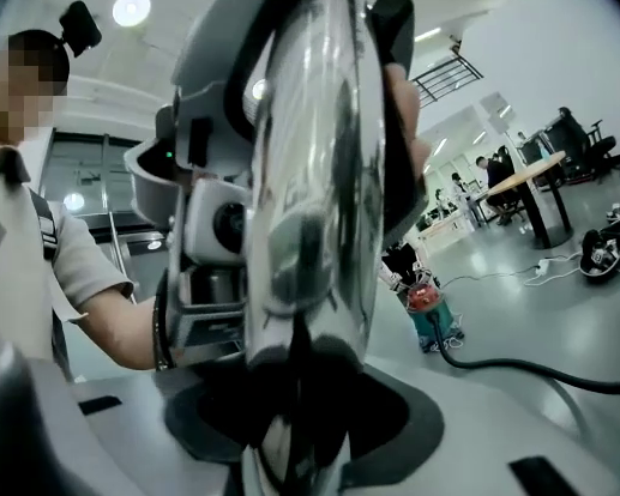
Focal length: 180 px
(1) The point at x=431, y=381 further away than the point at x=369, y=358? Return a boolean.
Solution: False
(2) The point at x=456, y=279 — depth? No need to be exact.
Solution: About 1.9 m.
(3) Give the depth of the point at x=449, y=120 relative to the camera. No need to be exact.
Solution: That's 3.2 m.
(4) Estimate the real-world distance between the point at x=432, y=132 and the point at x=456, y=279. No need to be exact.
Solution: Roughly 3.7 m in a straight line.
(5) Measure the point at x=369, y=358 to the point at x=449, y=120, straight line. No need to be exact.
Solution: 5.1 m or so.
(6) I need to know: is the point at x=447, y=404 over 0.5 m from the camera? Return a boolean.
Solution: True
